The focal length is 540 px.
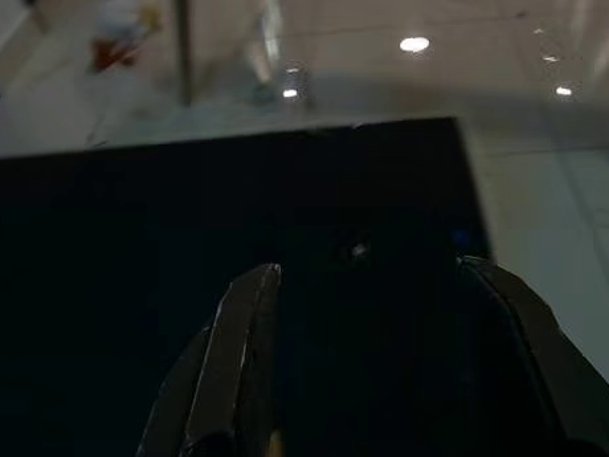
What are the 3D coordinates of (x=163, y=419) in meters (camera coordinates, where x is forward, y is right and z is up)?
(0.073, -0.018, -0.025)

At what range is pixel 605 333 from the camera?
83.2 cm

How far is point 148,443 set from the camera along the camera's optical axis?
0.230ft

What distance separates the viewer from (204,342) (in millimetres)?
85

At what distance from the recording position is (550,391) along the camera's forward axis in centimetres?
7.0

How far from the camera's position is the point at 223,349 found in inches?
3.19

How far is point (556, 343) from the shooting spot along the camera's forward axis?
0.254 feet

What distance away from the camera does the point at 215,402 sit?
2.85 inches

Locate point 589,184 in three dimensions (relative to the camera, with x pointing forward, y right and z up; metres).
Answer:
(1.001, 0.544, 0.083)

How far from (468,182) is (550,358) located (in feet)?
3.32

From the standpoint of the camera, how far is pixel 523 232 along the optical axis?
0.95 meters

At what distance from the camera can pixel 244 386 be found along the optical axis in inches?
3.00

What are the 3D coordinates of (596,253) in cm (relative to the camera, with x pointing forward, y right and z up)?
(91.1, 50.4, -4.3)
